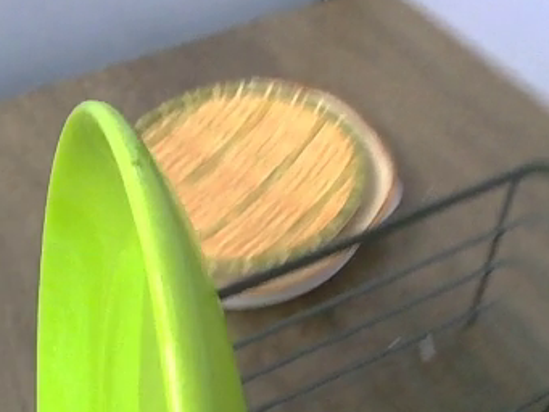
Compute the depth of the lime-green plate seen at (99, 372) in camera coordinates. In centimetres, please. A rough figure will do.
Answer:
Approx. 17 centimeters
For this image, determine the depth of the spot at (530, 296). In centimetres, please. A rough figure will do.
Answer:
Approx. 42 centimeters
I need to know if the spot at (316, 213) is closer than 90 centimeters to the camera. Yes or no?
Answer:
Yes
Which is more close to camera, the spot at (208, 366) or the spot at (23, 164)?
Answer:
The spot at (208, 366)
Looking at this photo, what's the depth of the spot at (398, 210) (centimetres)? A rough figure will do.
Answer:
Approx. 47 centimeters
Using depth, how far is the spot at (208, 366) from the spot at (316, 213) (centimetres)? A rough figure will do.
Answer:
Approx. 34 centimeters
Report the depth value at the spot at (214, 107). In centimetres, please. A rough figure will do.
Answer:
Approx. 48 centimeters
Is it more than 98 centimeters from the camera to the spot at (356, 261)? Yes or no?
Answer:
No
